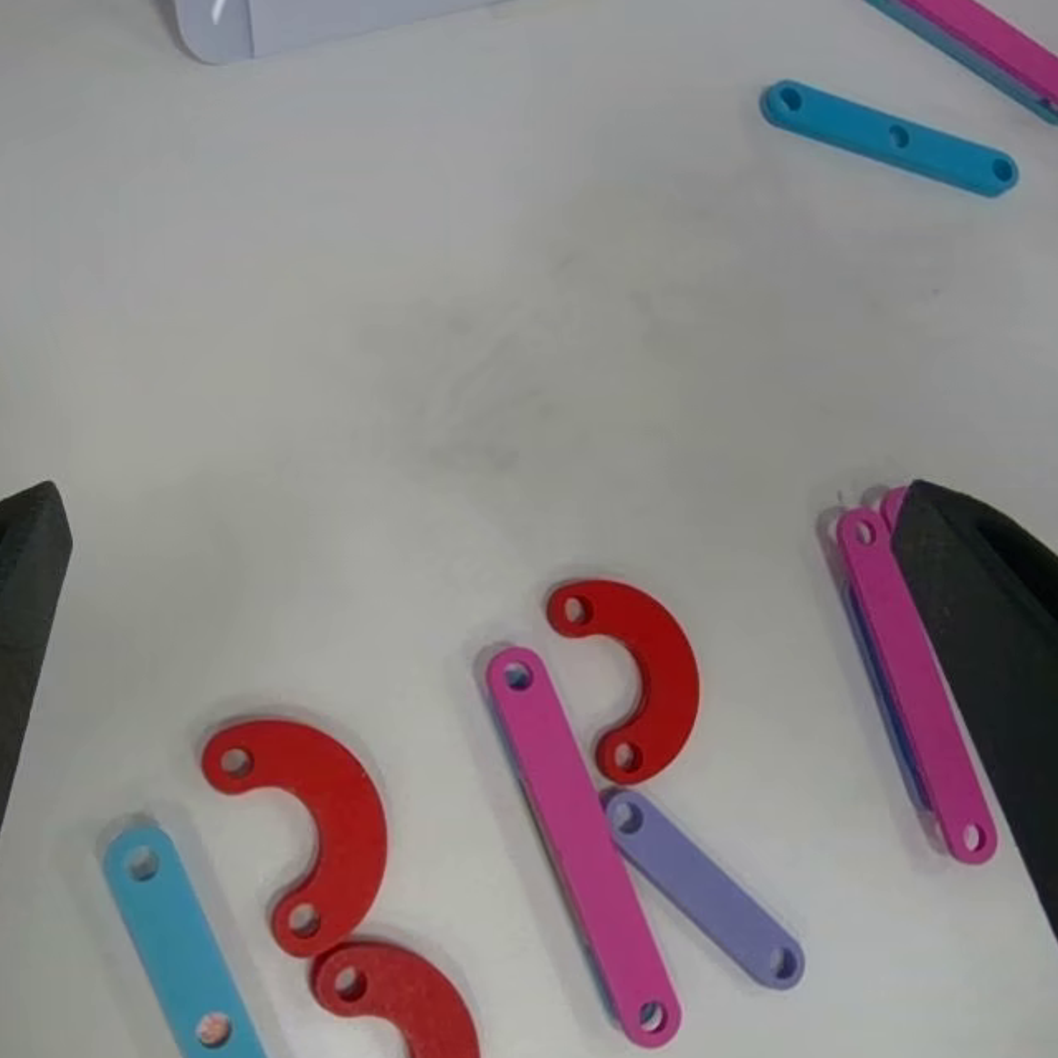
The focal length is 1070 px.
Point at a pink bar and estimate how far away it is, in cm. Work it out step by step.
Pixel: (519, 685)
Opposite edges: (505, 650), (660, 1045)
Size in pixels = sqrt((660 - 505)^2 + (1045 - 650)^2) = 424 px
Physical size: about 13.1 cm
Depth = focal length * physical size / size in pixels = 1070 * 13.1 / 424 = 33.1 cm
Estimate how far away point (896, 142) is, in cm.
43.6
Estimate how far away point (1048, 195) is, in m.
0.456
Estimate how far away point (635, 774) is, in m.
0.349
